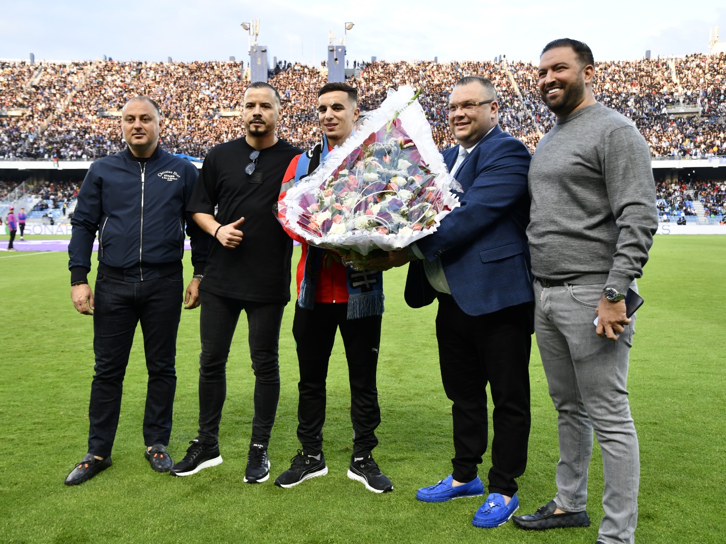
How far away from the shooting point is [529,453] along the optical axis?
12.6 ft

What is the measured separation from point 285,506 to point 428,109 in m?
40.7

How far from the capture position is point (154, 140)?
12.5ft

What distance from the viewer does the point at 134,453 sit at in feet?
12.7

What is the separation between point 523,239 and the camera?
311 centimetres

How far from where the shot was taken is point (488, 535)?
2.86m

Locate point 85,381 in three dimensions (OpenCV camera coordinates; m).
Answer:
(-2.50, 0.98, 5.45)

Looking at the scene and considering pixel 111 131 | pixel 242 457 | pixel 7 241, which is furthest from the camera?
pixel 111 131

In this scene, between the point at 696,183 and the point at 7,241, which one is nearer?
the point at 7,241

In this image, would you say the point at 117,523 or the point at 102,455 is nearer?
the point at 117,523

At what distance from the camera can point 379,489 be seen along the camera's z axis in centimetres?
331

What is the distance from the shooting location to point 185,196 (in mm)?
3897

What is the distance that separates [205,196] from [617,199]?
2.32 metres

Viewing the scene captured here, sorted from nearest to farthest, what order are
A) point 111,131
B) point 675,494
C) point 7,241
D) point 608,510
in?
1. point 608,510
2. point 675,494
3. point 7,241
4. point 111,131

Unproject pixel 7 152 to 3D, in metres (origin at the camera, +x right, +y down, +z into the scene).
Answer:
(-22.84, -7.67, 38.91)

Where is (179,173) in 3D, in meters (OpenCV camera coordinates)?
(-1.17, -0.63, 3.88)

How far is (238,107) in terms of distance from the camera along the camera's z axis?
43.8 meters

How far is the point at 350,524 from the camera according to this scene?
2917 millimetres

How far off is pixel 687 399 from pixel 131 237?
4334mm

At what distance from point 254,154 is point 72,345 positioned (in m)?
4.56

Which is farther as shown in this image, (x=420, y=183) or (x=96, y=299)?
(x=96, y=299)

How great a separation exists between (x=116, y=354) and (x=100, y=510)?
3.25ft

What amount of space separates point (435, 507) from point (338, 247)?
143 centimetres
